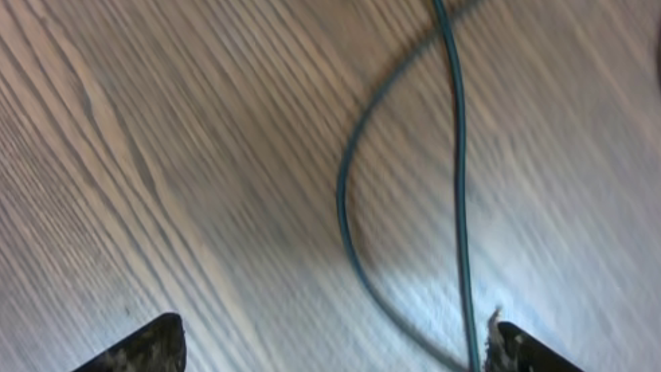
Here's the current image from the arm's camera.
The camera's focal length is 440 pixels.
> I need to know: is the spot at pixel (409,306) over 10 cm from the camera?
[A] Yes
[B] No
[A] Yes
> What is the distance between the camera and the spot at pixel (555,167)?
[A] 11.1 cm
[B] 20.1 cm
[B] 20.1 cm
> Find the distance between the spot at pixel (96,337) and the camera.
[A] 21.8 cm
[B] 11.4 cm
[A] 21.8 cm
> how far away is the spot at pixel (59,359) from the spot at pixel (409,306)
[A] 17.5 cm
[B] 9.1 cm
[A] 17.5 cm
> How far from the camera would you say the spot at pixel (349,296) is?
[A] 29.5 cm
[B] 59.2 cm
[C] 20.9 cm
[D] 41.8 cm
[C] 20.9 cm
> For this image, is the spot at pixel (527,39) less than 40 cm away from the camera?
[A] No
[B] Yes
[B] Yes
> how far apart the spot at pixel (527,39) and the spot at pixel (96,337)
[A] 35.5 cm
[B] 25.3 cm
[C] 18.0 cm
[B] 25.3 cm
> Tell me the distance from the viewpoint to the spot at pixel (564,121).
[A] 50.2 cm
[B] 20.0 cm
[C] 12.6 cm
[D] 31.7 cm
[B] 20.0 cm
